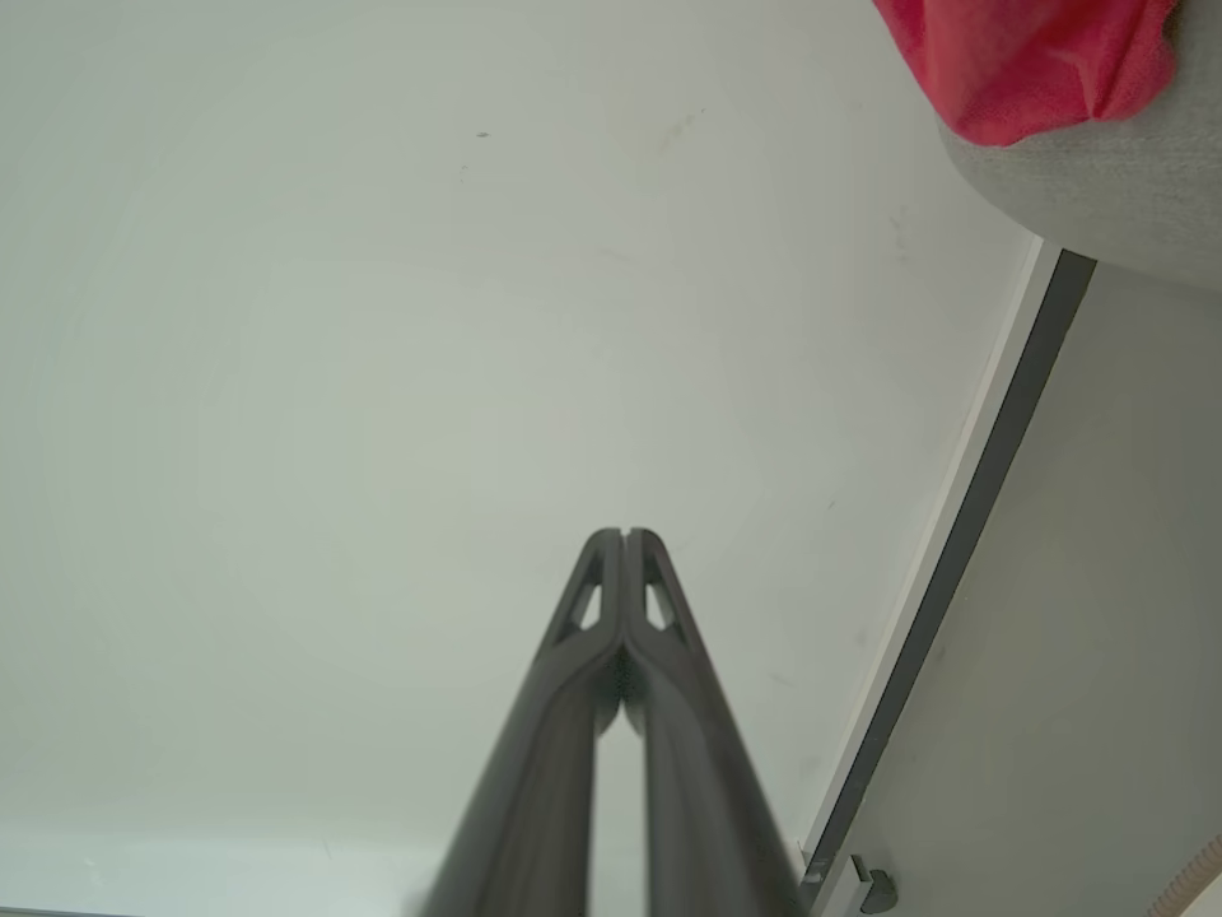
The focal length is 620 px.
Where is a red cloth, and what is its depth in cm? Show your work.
Position in the image: (1026, 65)
Edge pixels: (913, 72), (1172, 72)
Apparent size = 1172 - 913 = 259 px
Real size ≈ 7.9 cm
Depth = focal length * real size / apparent size = 620 * 7.9 / 259 = 18.9 cm
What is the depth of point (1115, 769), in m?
0.556
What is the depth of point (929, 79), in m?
0.216
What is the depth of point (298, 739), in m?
0.862
